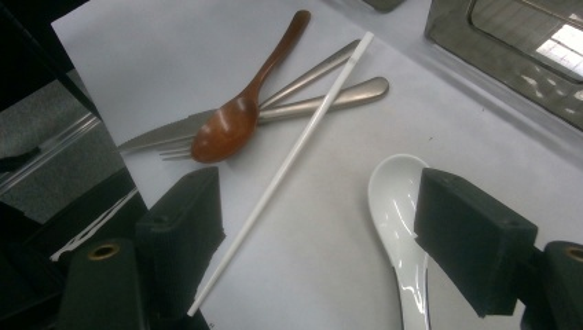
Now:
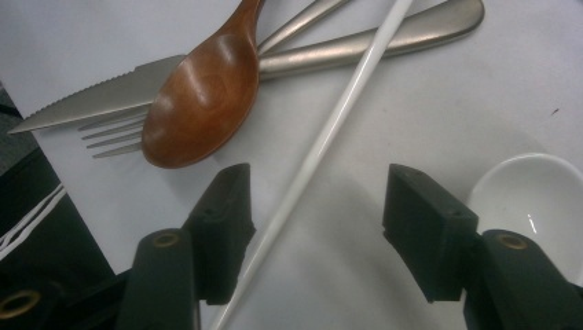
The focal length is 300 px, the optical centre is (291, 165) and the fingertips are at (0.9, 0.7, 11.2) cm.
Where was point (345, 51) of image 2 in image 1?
[310, 106]
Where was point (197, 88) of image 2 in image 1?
[224, 125]
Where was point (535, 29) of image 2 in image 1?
[419, 95]
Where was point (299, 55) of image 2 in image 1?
[282, 109]
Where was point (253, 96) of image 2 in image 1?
[253, 130]
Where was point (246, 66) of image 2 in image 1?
[251, 114]
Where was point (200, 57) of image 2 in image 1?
[226, 108]
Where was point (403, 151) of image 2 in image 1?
[341, 162]
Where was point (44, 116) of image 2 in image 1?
[129, 144]
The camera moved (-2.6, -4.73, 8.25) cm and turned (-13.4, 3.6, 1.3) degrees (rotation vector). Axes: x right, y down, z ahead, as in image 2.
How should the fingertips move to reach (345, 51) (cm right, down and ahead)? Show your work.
In image 1: (310, 106)
Lens distortion: small
Corrected for the turn = (310, 106) rotated by (13.4, -3.6, -1.3) degrees = (290, 28)
Shift in x = 290 − 345 = -55 px
Pixels from centre = 290 − 291 = -1 px
Depth = (focal length × move right − pixels from centre × move ahead) ÷ shift = (300 × (-2.6) − (-1) × 8.25) ÷ (-55) = (-780 − (-8.25)) ÷ (-55) = -771.75 ÷ (-55) = 14.0 cm
Right of the camera = (x − centre x) × depth ÷ focal length = (345 − 291) × 14.0 ÷ 300 = 2.5 cm
Down from the camera = (y − centre y) × depth ÷ focal length = (51 − 165) × 14.0 ÷ 300 = -5.3 cm
From the fingertips = (right, down, depth) − fingertips = (2.5, -5.3, 14.0) − (0.9, 0.7, 11.2) = (1.6, -6.0, 2.8) cm
Between the fingers? no
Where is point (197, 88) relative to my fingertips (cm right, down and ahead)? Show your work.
In image 1: (224, 125)
Lens distortion: small
Corrected for the turn = (224, 125) rotated by (13.4, -3.6, -1.3) degrees = (197, 50)
Shift in y = 50 − 88 = -38 px
Pixels from centre = 50 − 165 = -115 px
Depth = (focal length × move down − pixels from centre × move ahead) ÷ shift = (300 × (-4.73) − (-115) × 8.25) ÷ (-38) = (-1419 − (-948.75)) ÷ (-38) = -470.25 ÷ (-38) = 12.4 cm
Right of the camera = (x − centre x) × depth ÷ focal length = (197 − 291) × 12.4 ÷ 300 = -3.9 cm
Down from the camera = (y − centre y) × depth ÷ focal length = (88 − 165) × 12.4 ÷ 300 = -3.2 cm
From the fingertips = (right, down, depth) − fingertips = (-3.9, -3.2, 12.4) − (0.9, 0.7, 11.2) = (-4.8, -3.9, 1.2) cm
Between the fingers? no
